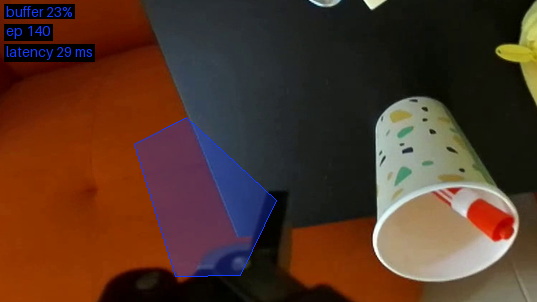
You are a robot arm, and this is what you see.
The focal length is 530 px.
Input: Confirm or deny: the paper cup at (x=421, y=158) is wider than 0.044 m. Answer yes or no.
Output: Yes
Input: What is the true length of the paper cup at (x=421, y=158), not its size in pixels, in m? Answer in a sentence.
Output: I'd put the paper cup at (x=421, y=158) at 0.118 m.
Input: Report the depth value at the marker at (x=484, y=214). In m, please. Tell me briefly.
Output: Close to 0.309 m.
